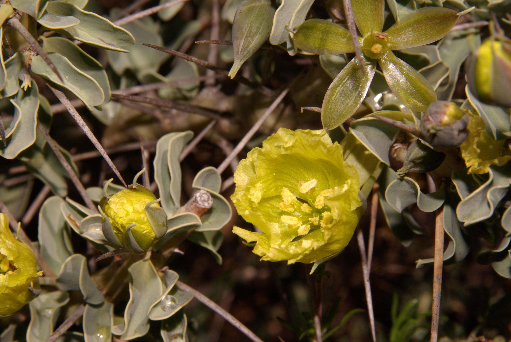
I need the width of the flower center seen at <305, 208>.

1.3 cm

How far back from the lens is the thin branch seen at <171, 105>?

14.2 cm

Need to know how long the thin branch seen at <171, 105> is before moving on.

3.0 cm

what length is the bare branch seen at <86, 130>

2.8 cm

